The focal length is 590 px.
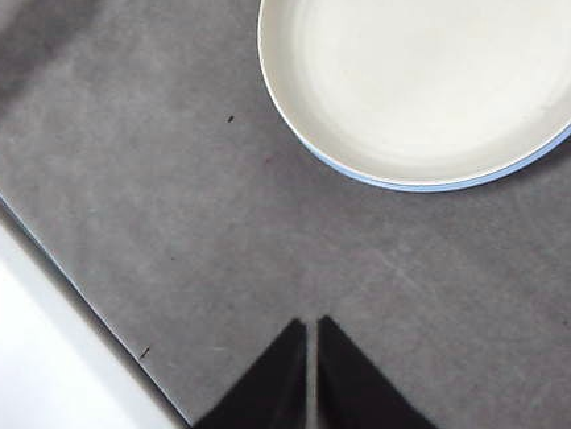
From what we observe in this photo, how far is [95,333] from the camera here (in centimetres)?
38.6

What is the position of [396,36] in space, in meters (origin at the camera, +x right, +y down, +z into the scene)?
(0.068, -0.110, 0.360)

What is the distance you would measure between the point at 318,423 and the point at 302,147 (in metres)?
0.162

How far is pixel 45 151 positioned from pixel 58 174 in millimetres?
25

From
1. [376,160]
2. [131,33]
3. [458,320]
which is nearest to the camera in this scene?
[458,320]

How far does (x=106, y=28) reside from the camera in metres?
0.453

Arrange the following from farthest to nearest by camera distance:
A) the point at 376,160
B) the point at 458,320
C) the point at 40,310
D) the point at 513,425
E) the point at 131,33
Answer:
1. the point at 131,33
2. the point at 40,310
3. the point at 376,160
4. the point at 458,320
5. the point at 513,425

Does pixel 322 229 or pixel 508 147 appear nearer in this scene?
pixel 508 147

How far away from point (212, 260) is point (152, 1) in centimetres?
20.8

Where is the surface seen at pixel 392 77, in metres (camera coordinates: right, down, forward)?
(0.064, -0.083, 0.354)

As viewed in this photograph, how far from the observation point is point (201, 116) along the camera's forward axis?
40.3 cm

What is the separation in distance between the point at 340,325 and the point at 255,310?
53 mm

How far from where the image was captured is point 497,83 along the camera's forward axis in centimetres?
32.9

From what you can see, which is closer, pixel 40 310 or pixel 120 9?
pixel 40 310

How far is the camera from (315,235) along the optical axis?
0.353 metres

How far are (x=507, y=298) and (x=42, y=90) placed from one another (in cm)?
36.3

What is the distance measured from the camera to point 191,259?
1.237ft

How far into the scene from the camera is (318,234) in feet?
1.158

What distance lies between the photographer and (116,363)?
0.374 meters

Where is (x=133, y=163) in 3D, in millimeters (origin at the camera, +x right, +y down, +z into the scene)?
(-104, -36, 412)

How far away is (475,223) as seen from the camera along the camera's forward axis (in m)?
0.320

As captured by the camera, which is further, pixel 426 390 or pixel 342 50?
pixel 342 50

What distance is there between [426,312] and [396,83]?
135 millimetres
